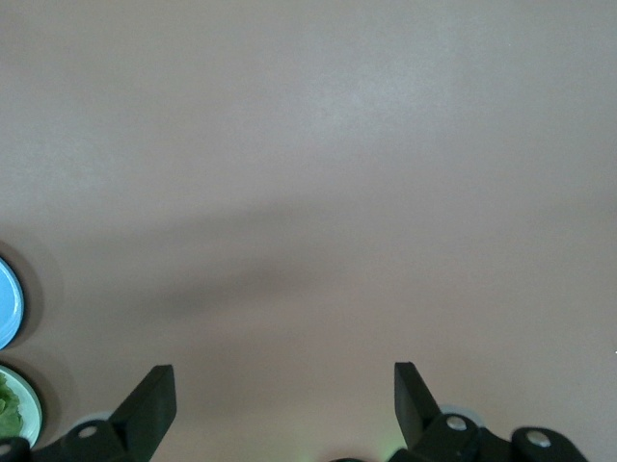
Work out how far the point at [302, 280] is from the camera's viewpoint. Tell me briefly.
58.0 cm.
distance from camera to the point at [575, 144]? Tell me briefly.
The point at [575, 144] sits about 53.6 cm away.
Please give distance of the point at [225, 321] from the point at [266, 223]. Tell me briefly.
Around 17.5 cm.
